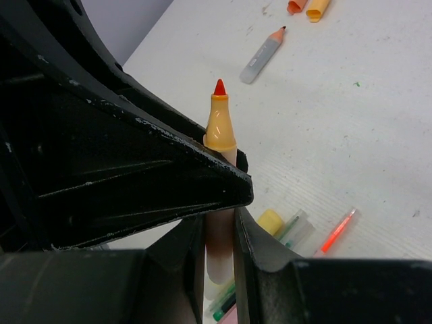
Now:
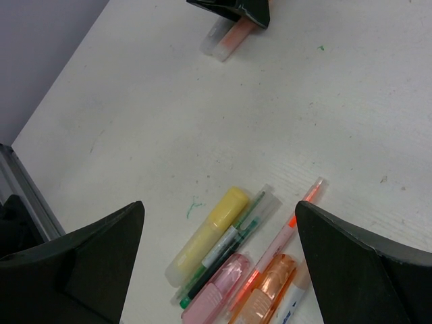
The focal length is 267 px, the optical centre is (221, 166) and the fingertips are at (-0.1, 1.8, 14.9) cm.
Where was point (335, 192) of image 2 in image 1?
[367, 222]
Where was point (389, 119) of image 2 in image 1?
[423, 157]
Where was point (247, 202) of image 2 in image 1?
[281, 225]
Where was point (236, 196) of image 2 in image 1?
[272, 218]
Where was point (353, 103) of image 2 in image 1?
[387, 139]
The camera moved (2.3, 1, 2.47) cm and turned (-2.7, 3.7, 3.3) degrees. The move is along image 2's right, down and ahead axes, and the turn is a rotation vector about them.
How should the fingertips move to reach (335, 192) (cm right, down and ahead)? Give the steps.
Match in image 1: (367, 222)
Lens distortion: small, but there's too little parallax to triangulate reliably
Depth by eye ~ 23.3 cm
Right of the camera = (x - centre x) * depth / focal length = (335 - 221) * 23.3 / 267 = 9.9 cm
Down from the camera = (y - centre y) * depth / focal length = (192 - 166) * 23.3 / 267 = 2.3 cm
Offset = (right, down, depth) - fingertips = (9.9, 2.3, 23.3) - (-0.1, 1.8, 14.9) = (10.0, 0.5, 8.4) cm
Between the fingers? no
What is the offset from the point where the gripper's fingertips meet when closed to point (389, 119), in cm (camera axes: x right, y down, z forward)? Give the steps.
Match in image 1: (423, 157)
Lens distortion: small
Without the rotation = (423, 157) rotated by (2.7, -3.7, -3.3) degrees = (397, 134)
Parallax in y = 134 - 119 = 15 px
Pixels from centre = 134 - 166 = -32 px
Depth = (focal length * move down - pixels from centre * move ahead) / parallax = (267 * 1 - (-32) * 2.47) / 15 = (267 - (-79.04)) / 15 = 346.04 / 15 = 23.1 cm
Right of the camera ~ 14.8 cm
Down from the camera ~ -4.1 cm
Offset = (right, down, depth) - fingertips = (14.8, -4.1, 23.1) - (-0.1, 1.8, 14.9) = (14.9, -5.9, 8.2) cm
Between the fingers? no
